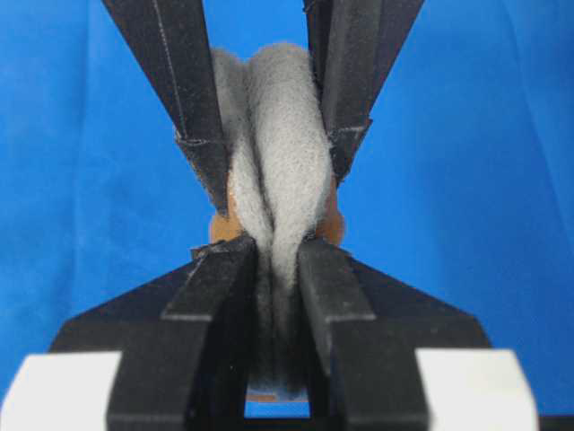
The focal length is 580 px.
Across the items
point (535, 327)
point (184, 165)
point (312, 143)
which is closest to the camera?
point (312, 143)

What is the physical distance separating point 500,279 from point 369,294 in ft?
0.810

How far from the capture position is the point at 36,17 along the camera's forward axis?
0.407 metres

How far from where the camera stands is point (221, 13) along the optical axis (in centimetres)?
40.5

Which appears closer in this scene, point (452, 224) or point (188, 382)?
point (188, 382)

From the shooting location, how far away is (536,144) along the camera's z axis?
35.3cm

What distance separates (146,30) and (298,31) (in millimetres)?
307

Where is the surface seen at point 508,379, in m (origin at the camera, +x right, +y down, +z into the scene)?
(0.026, 0.018, 0.068)

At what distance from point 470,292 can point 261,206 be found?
0.643 feet

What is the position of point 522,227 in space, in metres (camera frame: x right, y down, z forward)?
(0.135, 0.002, 0.329)

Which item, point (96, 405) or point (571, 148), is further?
point (571, 148)

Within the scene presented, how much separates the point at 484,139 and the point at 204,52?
28.2 centimetres

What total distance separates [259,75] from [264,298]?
63 millimetres

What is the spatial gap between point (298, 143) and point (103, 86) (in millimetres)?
263

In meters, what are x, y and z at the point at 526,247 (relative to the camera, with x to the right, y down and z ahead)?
(0.135, 0.013, 0.323)

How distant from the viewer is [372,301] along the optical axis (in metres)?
0.088

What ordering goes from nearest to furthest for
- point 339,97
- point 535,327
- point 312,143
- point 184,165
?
point 339,97 < point 312,143 < point 535,327 < point 184,165

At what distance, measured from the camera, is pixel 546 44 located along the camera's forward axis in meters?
0.387

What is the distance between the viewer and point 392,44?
11.3cm

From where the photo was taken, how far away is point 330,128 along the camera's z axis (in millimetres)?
155

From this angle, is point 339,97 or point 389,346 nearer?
point 389,346

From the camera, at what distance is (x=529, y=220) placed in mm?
331

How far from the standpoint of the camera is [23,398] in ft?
0.214
